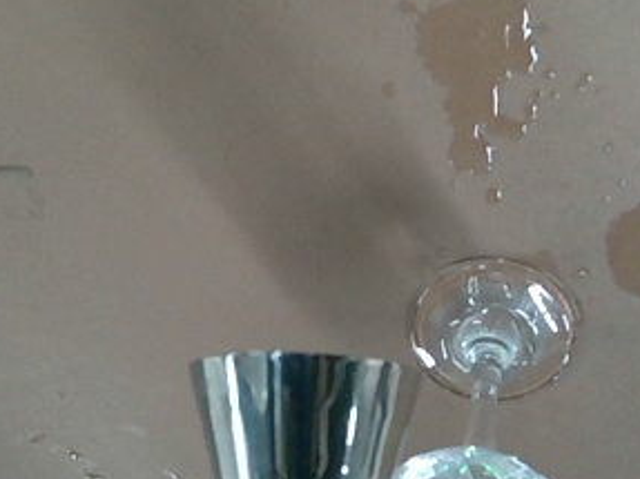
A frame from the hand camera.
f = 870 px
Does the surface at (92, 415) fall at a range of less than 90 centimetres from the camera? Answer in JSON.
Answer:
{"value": true}
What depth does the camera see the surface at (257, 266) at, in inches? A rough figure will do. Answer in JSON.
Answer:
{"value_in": 15}
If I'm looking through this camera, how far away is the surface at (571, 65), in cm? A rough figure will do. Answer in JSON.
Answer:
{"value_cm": 30}
